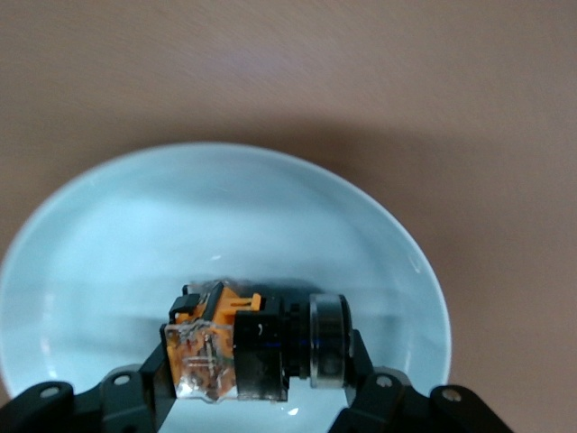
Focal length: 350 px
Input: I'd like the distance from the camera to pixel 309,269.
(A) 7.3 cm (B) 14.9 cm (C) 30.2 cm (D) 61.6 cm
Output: (B)
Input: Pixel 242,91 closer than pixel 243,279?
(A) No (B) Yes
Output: (B)
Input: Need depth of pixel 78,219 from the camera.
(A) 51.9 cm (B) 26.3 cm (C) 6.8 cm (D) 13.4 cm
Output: (D)
